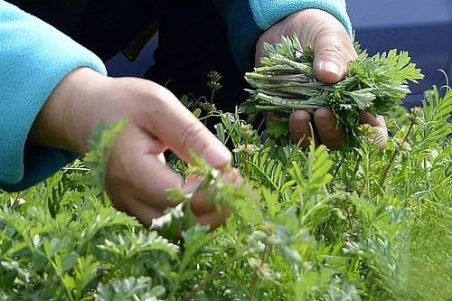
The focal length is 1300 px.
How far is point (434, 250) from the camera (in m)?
0.728
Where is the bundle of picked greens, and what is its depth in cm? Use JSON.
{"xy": [311, 93], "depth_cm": 98.3}
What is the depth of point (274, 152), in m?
0.949
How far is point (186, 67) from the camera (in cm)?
136.7
